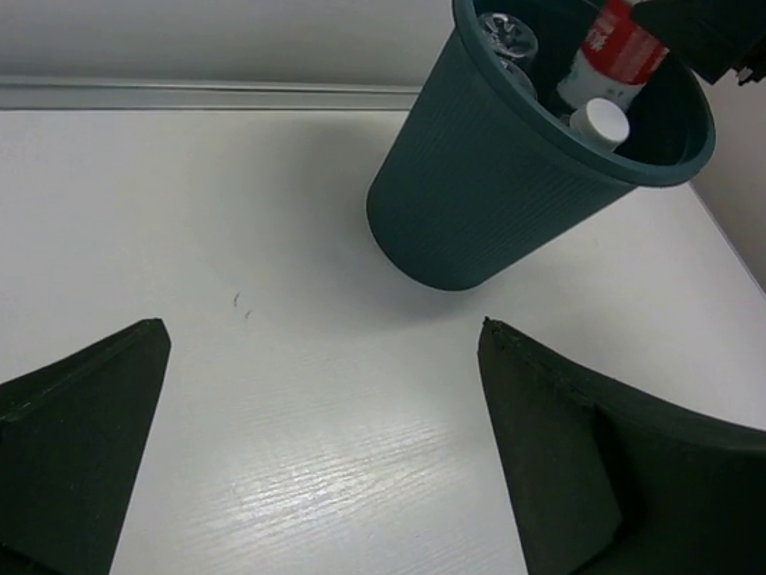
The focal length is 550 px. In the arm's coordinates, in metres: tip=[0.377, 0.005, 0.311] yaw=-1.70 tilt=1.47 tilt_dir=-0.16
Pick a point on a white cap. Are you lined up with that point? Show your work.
White cap: at (598, 121)
Where the gripper would land if lowered vertically: (201, 515)
Offset right in the image ≈ 0.237 m
Offset up in the image ≈ 0.249 m
Image right, in the arm's axes = (cos(yaw), sin(yaw)) = (cos(-1.70), sin(-1.70)) = (-0.129, -0.992)
Image up, in the arm's axes = (-sin(yaw), cos(yaw)) = (0.992, -0.129)
Move = offset right × image right + offset up × image up = 0.237 × (-0.129, -0.992) + 0.249 × (0.992, -0.129) = (0.216, -0.267) m
New position = tip + move = (0.377, 0.005) + (0.216, -0.267) = (0.593, -0.262) m
Length of the move = √(0.216² + (-0.267)²) = 0.343 m
Lined up (within 0.02 m)? 0.343 ≥ 0.02, so no
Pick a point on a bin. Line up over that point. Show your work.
Bin: at (483, 177)
Where the gripper would land if lowered vertically: (201, 515)
Offset right in the image ≈ 0.166 m
Offset up in the image ≈ 0.220 m
Image right, in the arm's axes = (cos(yaw), sin(yaw)) = (cos(-1.70), sin(-1.70)) = (-0.129, -0.992)
Image up, in the arm's axes = (-sin(yaw), cos(yaw)) = (0.992, -0.129)
Move = offset right × image right + offset up × image up = 0.166 × (-0.129, -0.992) + 0.220 × (0.992, -0.129) = (0.197, -0.193) m
New position = tip + move = (0.377, 0.005) + (0.197, -0.193) = (0.574, -0.188) m
Length of the move = √(0.197² + (-0.193)²) = 0.276 m
Lined up already (within 0.02 m)? 0.276 ≥ 0.02, so no
